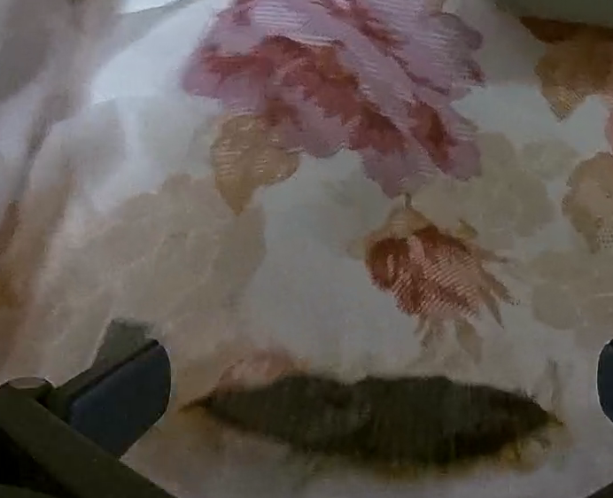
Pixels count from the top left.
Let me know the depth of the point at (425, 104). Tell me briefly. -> Around 22.8 centimeters.
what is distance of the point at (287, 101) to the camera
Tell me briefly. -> Looks like 21.1 centimeters.
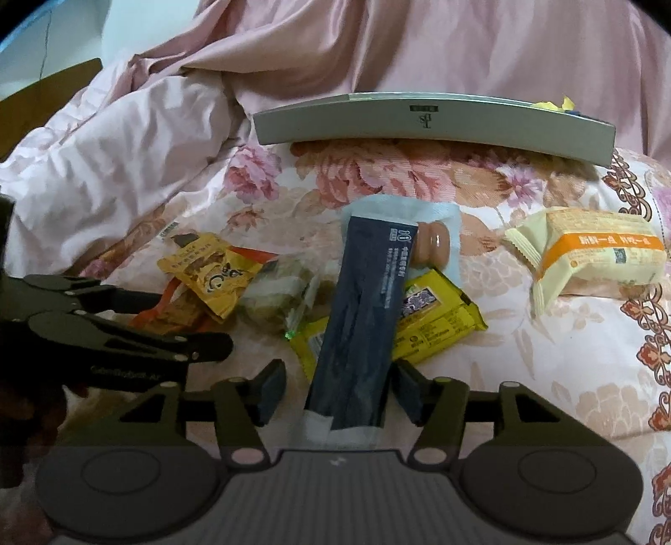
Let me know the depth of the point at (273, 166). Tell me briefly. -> Around 35.0 centimeters.
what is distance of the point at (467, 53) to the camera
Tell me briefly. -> Looks like 39.5 centimeters.
